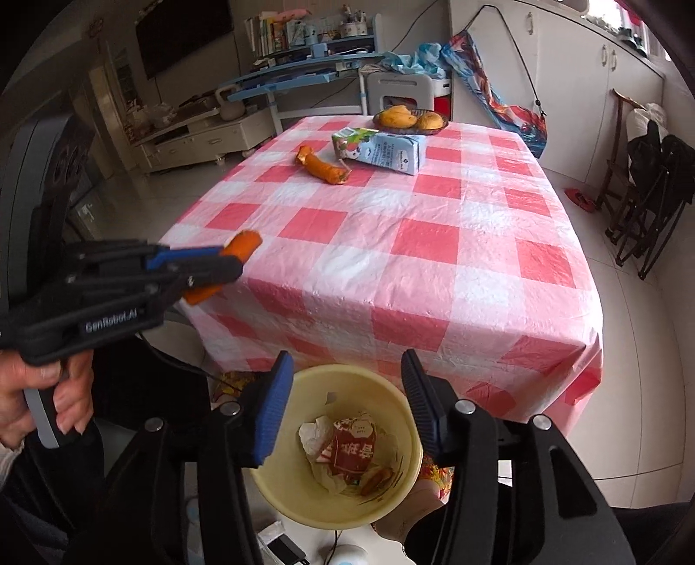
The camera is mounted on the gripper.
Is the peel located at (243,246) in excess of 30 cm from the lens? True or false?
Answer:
False.
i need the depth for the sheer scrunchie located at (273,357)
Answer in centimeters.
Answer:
There isn't a sheer scrunchie in this view.
